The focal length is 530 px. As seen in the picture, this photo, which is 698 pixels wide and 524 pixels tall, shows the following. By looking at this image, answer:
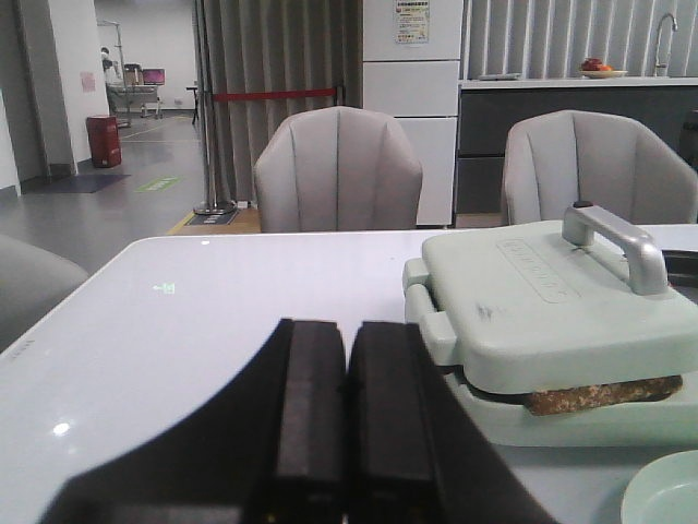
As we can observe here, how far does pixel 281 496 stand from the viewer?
0.069 meters

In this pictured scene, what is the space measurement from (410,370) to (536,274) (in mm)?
377

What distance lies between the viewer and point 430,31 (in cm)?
309.4

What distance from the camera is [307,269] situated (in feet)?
2.530

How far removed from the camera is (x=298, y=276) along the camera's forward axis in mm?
744

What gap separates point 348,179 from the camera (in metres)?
1.644

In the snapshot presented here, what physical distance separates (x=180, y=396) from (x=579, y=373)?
1.075 feet

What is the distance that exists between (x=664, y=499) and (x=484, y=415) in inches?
4.85

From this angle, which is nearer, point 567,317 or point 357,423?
point 357,423

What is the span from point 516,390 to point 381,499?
305 millimetres

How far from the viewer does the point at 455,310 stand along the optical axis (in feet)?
1.356

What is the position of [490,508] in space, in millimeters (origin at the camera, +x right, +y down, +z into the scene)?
(16, 32, 63)

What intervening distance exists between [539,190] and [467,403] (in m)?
1.105

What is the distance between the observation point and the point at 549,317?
1.236ft

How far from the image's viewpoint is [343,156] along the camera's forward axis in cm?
164.0

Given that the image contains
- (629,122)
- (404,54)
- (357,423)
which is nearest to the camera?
(357,423)

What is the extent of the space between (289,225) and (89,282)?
2.980 ft

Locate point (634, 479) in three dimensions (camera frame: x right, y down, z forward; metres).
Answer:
(0.181, 0.154, 0.342)

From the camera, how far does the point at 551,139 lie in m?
1.382

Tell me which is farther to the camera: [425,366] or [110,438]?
[110,438]

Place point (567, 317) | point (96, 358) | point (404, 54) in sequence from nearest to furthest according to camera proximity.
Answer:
1. point (567, 317)
2. point (96, 358)
3. point (404, 54)

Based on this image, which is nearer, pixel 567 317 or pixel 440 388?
pixel 440 388

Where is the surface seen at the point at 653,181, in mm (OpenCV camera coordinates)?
(752, -139, 1336)
